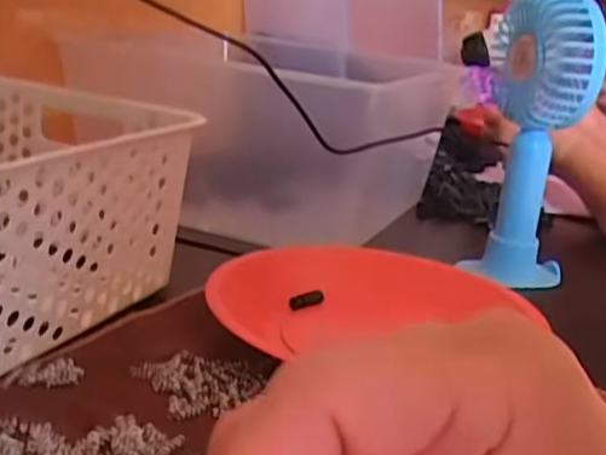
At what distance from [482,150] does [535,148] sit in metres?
0.471

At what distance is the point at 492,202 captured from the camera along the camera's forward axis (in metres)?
0.762

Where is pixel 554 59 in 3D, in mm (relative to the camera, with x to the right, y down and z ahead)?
(178, -118, 527)

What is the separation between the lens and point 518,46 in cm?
55.9

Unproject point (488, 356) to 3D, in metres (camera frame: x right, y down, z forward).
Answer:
(0.034, 0.024, 0.139)

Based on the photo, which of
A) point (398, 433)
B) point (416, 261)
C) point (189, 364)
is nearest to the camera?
point (398, 433)

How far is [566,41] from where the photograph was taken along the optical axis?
518 mm

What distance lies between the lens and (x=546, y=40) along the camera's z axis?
515 millimetres

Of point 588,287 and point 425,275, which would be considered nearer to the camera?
point 425,275

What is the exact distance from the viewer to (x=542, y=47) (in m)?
0.517

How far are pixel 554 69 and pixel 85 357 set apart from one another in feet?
1.212

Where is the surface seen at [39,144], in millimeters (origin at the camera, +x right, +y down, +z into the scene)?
(-190, -60, 554)

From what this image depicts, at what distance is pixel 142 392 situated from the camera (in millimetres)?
374

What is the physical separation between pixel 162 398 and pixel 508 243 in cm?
32.5

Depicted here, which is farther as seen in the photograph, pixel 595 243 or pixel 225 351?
pixel 595 243

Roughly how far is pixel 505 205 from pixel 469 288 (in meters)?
0.097

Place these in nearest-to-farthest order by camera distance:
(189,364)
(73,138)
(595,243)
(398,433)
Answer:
1. (398,433)
2. (189,364)
3. (73,138)
4. (595,243)

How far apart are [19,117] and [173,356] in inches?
9.69

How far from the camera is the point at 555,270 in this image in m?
0.609

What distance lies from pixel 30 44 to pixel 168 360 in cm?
40.2

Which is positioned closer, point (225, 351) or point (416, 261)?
point (225, 351)

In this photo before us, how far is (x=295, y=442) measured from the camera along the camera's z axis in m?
0.132

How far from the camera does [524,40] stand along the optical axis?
54.8 cm
